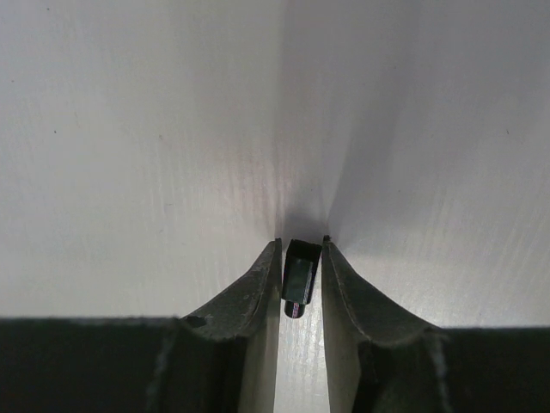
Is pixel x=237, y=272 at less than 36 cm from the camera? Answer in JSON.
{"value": true}
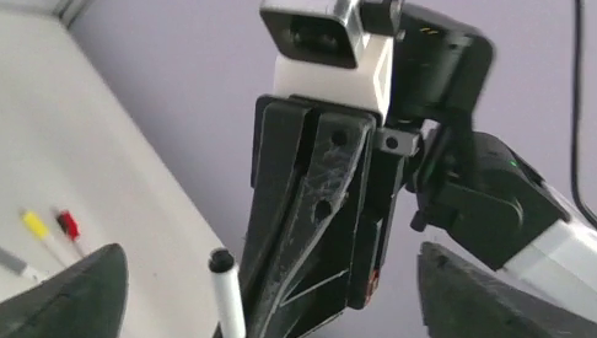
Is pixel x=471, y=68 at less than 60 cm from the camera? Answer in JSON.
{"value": true}
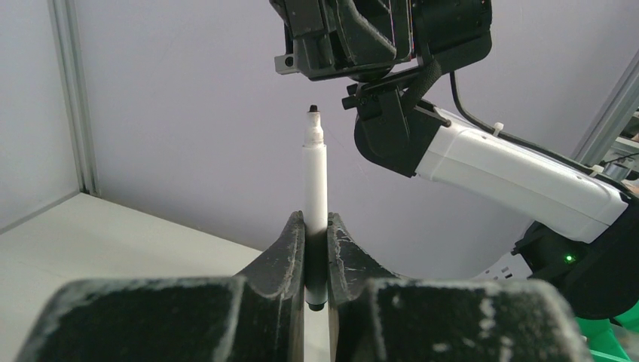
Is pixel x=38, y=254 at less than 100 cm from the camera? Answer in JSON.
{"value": true}
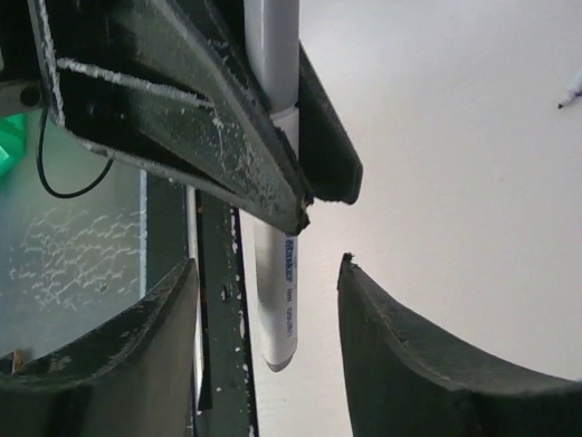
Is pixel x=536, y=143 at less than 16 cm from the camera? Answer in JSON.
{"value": false}
